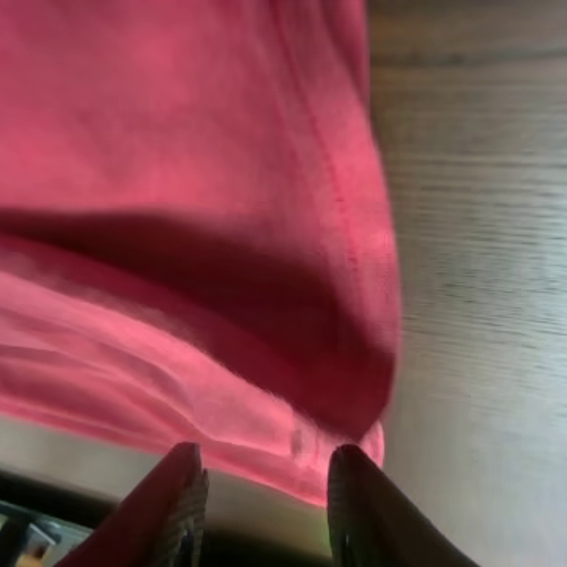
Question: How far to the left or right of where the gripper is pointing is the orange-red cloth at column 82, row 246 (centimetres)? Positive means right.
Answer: -5.1

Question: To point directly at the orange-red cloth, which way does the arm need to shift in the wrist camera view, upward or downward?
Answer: up

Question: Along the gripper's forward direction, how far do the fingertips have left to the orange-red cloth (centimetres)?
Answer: 6.2

